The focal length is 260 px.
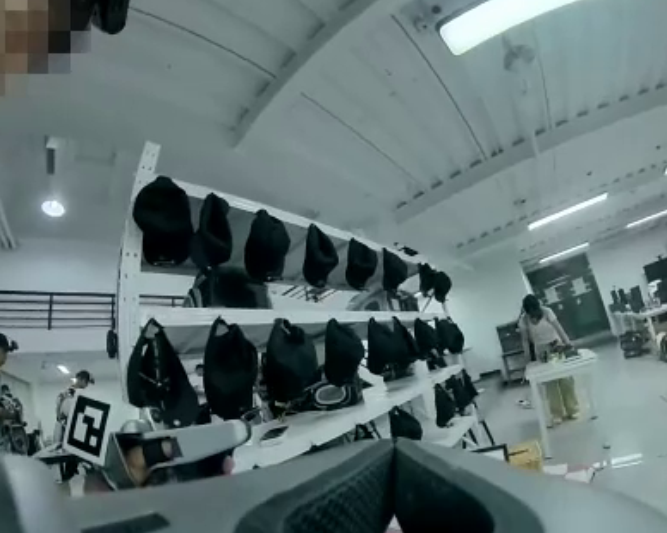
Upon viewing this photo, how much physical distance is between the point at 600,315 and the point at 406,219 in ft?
13.140

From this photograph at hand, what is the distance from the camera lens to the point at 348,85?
1.591m

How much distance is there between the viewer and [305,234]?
1.201 m

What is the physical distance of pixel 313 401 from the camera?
44.88 inches

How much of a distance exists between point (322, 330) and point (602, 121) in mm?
3009

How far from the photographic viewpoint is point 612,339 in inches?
108.38

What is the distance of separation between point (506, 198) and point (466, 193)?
0.713m

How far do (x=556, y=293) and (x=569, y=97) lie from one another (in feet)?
11.763

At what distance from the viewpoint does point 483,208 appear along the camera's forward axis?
10.504 ft

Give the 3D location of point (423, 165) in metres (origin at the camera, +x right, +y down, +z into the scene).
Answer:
(0.841, -1.014, 2.397)

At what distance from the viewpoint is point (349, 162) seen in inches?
89.50

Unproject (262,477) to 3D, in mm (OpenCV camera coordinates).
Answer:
(-26, 64, 66)

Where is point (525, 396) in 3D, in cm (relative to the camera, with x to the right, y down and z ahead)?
(288.4, 194.7, 289.2)

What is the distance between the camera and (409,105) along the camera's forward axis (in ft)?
5.797

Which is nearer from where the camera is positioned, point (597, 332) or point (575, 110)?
point (575, 110)

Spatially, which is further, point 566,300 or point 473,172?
point 566,300

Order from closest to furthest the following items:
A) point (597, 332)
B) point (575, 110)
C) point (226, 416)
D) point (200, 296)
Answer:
point (226, 416) → point (200, 296) → point (575, 110) → point (597, 332)

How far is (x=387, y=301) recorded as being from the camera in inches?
58.54

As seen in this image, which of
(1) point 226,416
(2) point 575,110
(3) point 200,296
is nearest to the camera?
(1) point 226,416

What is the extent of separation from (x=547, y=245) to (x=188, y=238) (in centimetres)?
520.5

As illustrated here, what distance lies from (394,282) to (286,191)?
1.581m

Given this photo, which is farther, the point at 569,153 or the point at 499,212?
the point at 499,212

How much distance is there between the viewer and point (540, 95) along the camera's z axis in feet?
5.047
